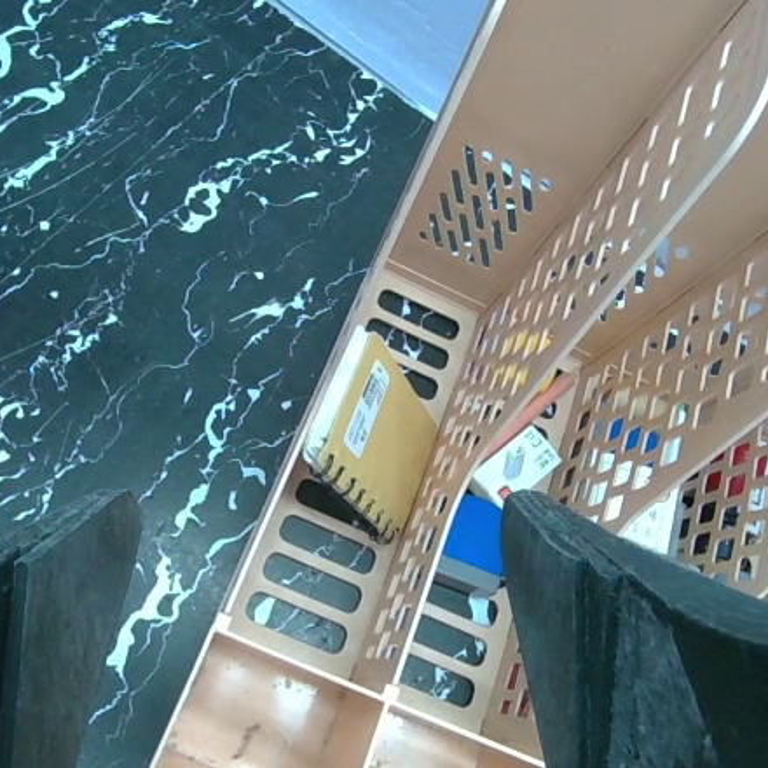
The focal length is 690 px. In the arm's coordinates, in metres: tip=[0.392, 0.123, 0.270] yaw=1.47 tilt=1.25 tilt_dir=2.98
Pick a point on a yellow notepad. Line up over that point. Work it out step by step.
Yellow notepad: at (376, 437)
Spot straight below the gripper: (241, 615)
Error right in the image ≈ 0.063 m
Error up in the image ≈ 0.087 m
Image right, in the arm's axes = (cos(yaw), sin(yaw)) = (cos(1.47), sin(1.47)) = (0.101, 0.995)
Image up, in the arm's axes = (-sin(yaw), cos(yaw)) = (-0.995, 0.101)
Move = error right × image right + error up × image up = 0.063 × (0.101, 0.995) + 0.087 × (-0.995, 0.101) = (-0.080, 0.071) m
Target = tip + move = (0.392, 0.123) + (-0.080, 0.071) = (0.312, 0.194) m
Distance to move = √((-0.080)² + 0.071²) = 0.107 m
Lined up to begin with (within 0.02 m)? 0.107 ≥ 0.02, so no
